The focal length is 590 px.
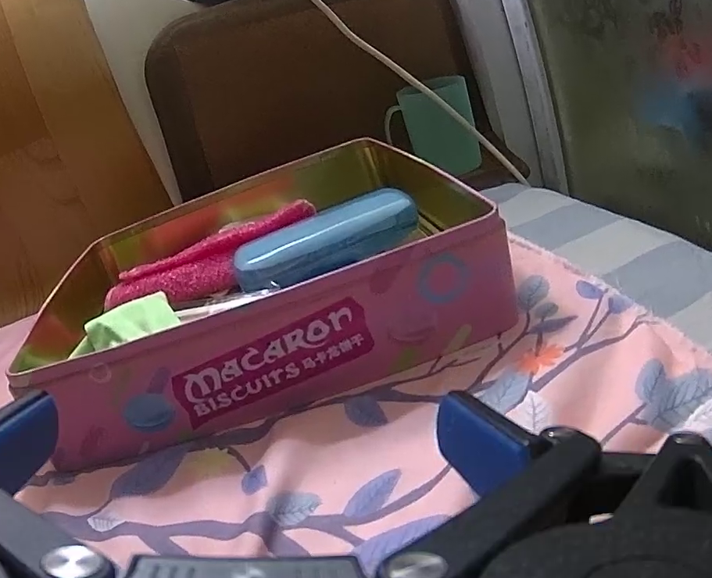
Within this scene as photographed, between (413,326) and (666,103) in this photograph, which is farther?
(666,103)

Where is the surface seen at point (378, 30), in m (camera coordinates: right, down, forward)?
(0.033, -0.281, 0.597)

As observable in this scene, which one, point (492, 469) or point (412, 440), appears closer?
point (492, 469)

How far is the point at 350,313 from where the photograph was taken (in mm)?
301

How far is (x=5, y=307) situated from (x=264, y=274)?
0.38 metres

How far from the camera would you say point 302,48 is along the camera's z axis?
1.888 feet

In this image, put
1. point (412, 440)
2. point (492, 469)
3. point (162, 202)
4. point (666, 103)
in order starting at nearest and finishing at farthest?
point (492, 469)
point (412, 440)
point (666, 103)
point (162, 202)

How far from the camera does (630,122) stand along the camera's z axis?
532 millimetres

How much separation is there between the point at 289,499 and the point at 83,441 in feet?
0.42

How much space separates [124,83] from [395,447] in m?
0.47

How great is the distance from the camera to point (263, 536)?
248 mm

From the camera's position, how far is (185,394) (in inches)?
11.83

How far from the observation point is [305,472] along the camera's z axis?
0.29m

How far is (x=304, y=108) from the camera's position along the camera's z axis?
597mm

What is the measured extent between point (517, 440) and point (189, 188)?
1.788ft

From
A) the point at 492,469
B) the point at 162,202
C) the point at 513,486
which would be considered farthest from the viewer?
the point at 162,202

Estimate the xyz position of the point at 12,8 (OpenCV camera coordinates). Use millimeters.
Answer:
(-334, -286, 462)

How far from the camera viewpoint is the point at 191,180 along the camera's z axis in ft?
1.94

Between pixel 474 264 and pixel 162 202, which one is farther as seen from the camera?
pixel 162 202

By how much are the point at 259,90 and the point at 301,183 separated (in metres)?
0.11

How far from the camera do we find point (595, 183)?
0.61 m

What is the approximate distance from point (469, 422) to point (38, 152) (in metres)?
0.56

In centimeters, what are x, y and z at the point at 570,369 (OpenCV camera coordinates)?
(12.0, 4.4, 30.7)
